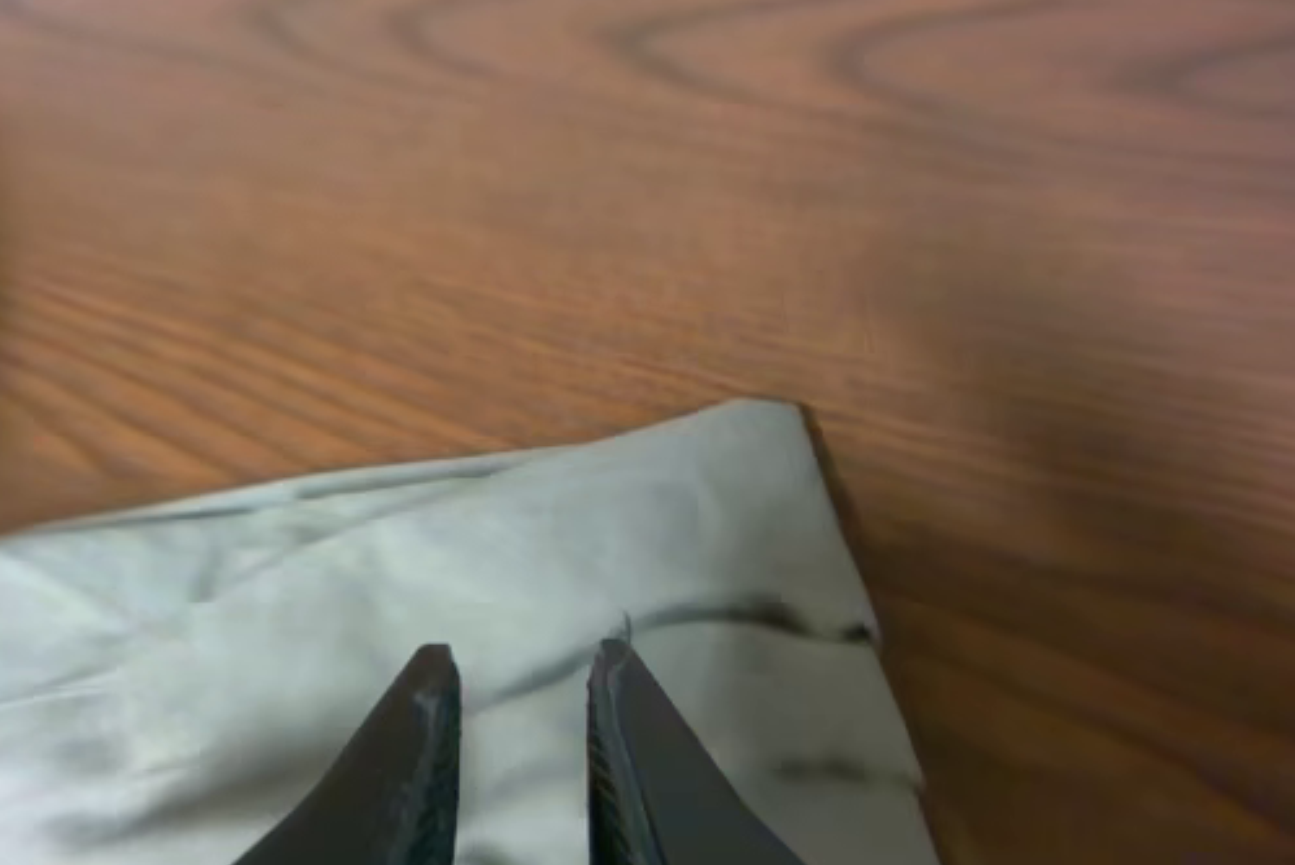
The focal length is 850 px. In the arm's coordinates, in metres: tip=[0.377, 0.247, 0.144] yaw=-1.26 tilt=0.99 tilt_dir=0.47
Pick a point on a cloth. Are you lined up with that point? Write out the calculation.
Cloth: at (68, 694)
Spot straight below the gripper: (660, 822)
Gap right in the image ~ -0.173 m
Gap up in the image ~ 0.034 m
Image right, in the arm's axes = (cos(yaw), sin(yaw)) = (cos(-1.26), sin(-1.26)) = (0.306, -0.952)
Image up, in the arm's axes = (-sin(yaw), cos(yaw)) = (0.952, 0.306)
Move = gap right * image right + gap up * image up = -0.173 * (0.306, -0.952) + 0.034 * (0.952, 0.306) = (-0.021, 0.175) m
New position = tip + move = (0.377, 0.247) + (-0.021, 0.175) = (0.356, 0.422) m
Distance to move = sqrt((-0.021)**2 + 0.175**2) = 0.176 m
Lined up (within 0.02 m)? 0.176 >= 0.02, so no
